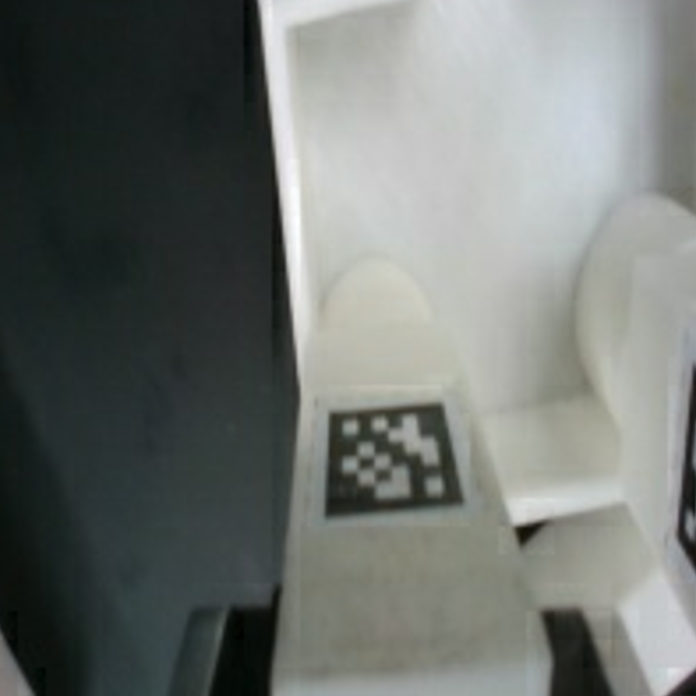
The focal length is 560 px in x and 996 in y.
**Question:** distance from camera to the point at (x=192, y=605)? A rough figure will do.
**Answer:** 6 in

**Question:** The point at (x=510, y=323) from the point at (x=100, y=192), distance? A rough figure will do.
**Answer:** 4 in

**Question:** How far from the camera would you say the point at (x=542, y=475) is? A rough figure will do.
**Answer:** 5 in

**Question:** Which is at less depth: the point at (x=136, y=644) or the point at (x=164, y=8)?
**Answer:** the point at (x=164, y=8)

